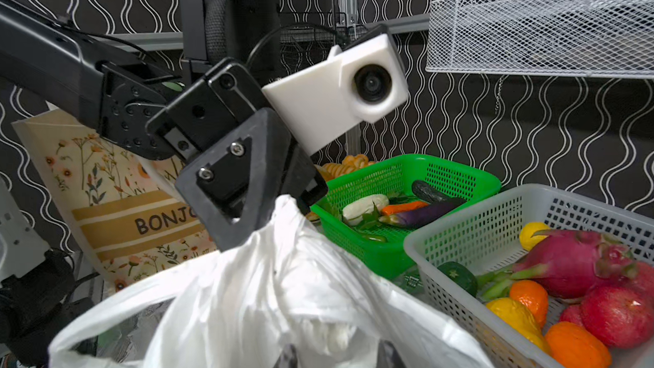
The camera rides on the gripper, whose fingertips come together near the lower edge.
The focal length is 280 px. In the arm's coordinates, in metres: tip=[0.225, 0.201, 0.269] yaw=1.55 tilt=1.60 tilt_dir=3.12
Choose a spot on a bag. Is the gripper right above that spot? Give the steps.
Bag: pixel (276, 292)
Where the gripper would land: (335, 358)
Error right in the image: about -0.019 m
Error up in the image: about 0.009 m
Image right, in the arm's axes = (cos(yaw), sin(yaw)) = (cos(1.55), sin(1.55)) = (0.021, 1.000)
Image up, in the arm's axes = (-sin(yaw), cos(yaw)) = (-1.000, 0.021)
Move = error right * image right + error up * image up = -0.019 * (0.021, 1.000) + 0.009 * (-1.000, 0.021) = (-0.009, -0.019) m
New position = tip + move = (0.225, 0.201) + (-0.009, -0.019) = (0.216, 0.182) m
Distance to move = sqrt((-0.009)^2 + (-0.019)^2) = 0.021 m
Lined up (within 0.02 m)? 0.021 >= 0.02, so no
